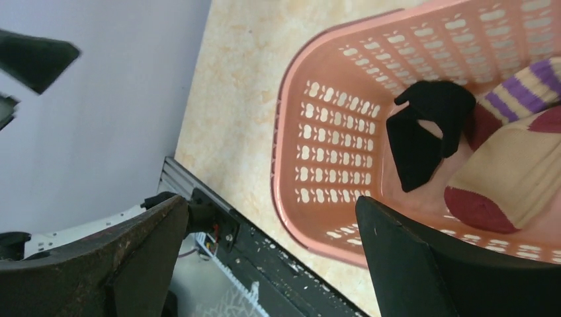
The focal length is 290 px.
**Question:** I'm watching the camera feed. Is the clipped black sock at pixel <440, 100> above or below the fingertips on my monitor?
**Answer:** Above.

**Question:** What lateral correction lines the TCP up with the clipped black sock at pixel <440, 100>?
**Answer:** 0.163 meters right.

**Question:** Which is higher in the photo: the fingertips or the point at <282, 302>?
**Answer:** The fingertips.

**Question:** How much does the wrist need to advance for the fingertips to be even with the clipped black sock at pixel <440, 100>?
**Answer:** About 0.146 meters.

